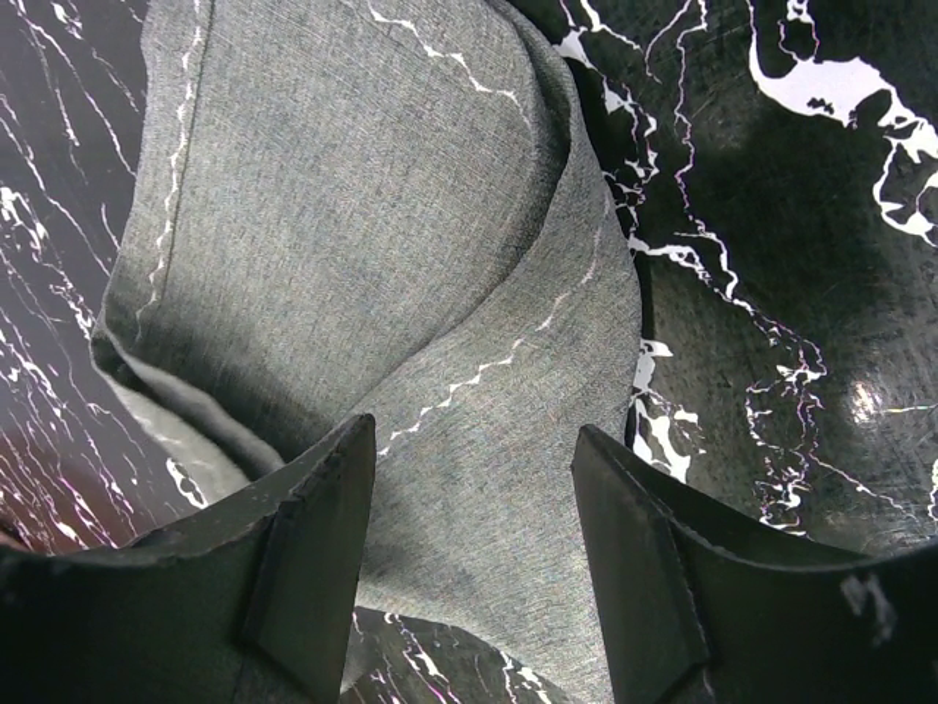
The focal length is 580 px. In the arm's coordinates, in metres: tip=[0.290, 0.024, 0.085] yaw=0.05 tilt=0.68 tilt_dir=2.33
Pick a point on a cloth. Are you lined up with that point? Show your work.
Cloth: pixel (373, 228)
Going straight down, the gripper lands at: (553, 355)
Gap right in the image ≈ -0.080 m
Gap up in the image ≈ 0.038 m
Image right, in the arm's axes = (cos(yaw), sin(yaw)) = (cos(0.05), sin(0.05)) = (0.999, 0.050)
Image up, in the arm's axes = (-sin(yaw), cos(yaw)) = (-0.050, 0.999)
Move = gap right × image right + gap up × image up = -0.080 × (0.999, 0.050) + 0.038 × (-0.050, 0.999) = (-0.082, 0.034) m
Target = tip + move = (0.290, 0.024) + (-0.082, 0.034) = (0.208, 0.058) m
Length of the move = √((-0.082)² + 0.034²) = 0.089 m
Lined up (within 0.02 m)? 0.089 ≥ 0.02, so no
